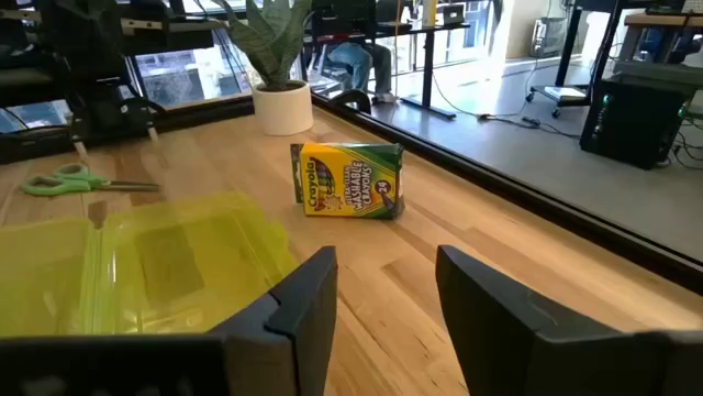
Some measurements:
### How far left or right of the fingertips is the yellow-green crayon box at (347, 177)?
Left by 0.022 m

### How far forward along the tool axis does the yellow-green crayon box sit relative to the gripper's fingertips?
0.249 m

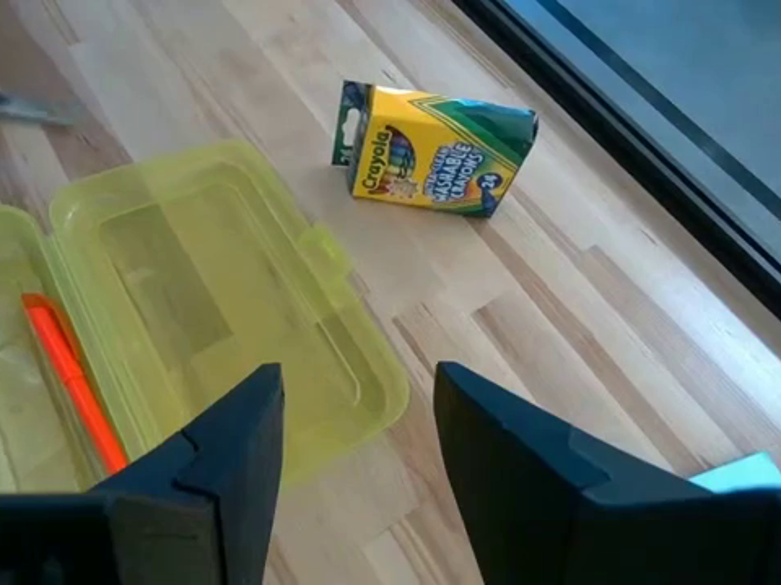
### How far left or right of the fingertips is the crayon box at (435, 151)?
Right by 0.061 m

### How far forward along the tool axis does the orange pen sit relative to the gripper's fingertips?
0.180 m

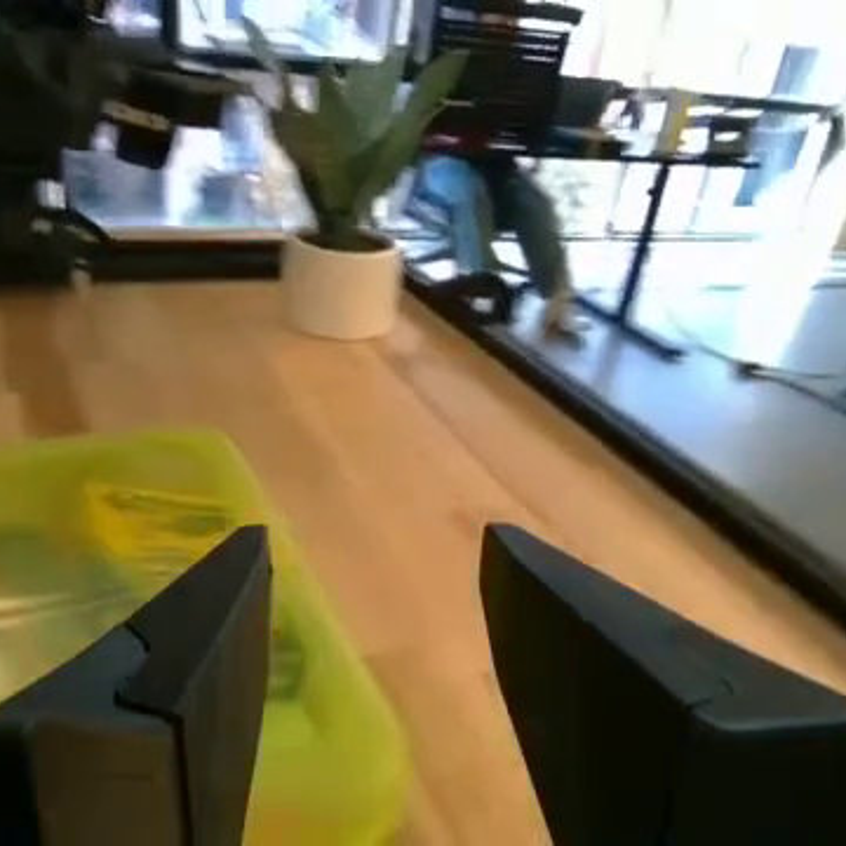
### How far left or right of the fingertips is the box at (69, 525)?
Left by 0.123 m

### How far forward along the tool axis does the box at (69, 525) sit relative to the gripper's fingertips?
0.212 m

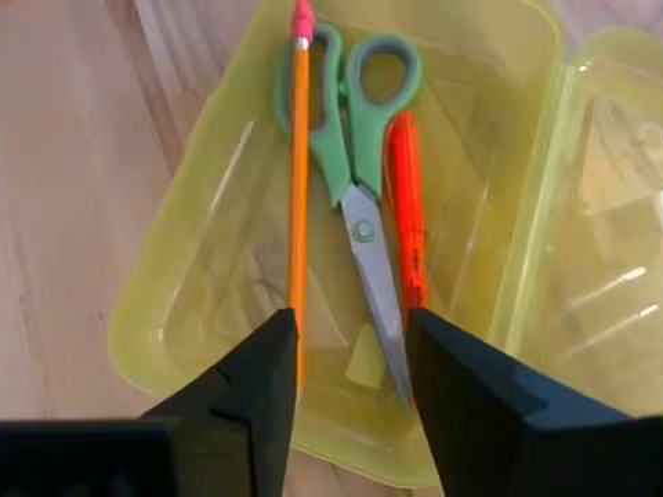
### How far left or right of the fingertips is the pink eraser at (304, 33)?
Left by 0.016 m

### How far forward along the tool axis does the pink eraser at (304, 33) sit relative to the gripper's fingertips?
0.141 m

